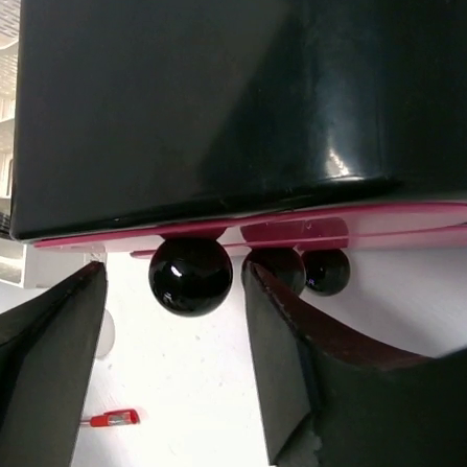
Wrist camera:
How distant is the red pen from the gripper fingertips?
Around 299 millimetres.

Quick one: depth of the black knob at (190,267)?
Around 138 millimetres.

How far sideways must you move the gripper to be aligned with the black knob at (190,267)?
Right 6 millimetres.

